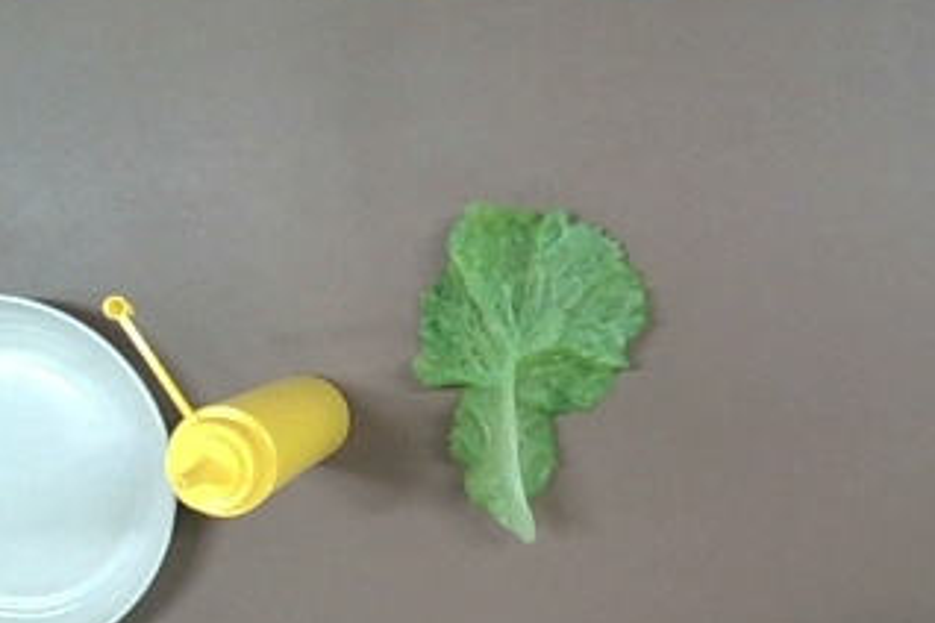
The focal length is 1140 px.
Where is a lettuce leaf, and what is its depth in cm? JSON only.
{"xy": [533, 315], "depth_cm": 58.9}
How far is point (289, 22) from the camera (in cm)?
59.4
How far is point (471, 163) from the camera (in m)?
0.600
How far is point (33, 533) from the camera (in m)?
0.624
